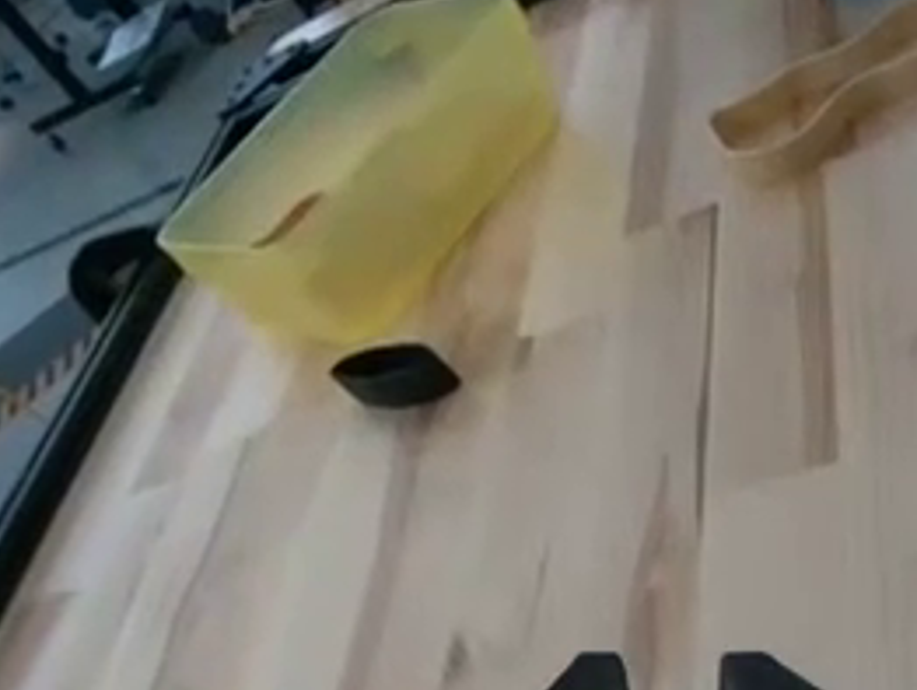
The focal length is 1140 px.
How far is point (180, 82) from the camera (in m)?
4.327
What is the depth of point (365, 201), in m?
0.508
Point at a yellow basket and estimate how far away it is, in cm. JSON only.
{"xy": [323, 222], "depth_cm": 49.8}
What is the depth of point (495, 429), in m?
0.433
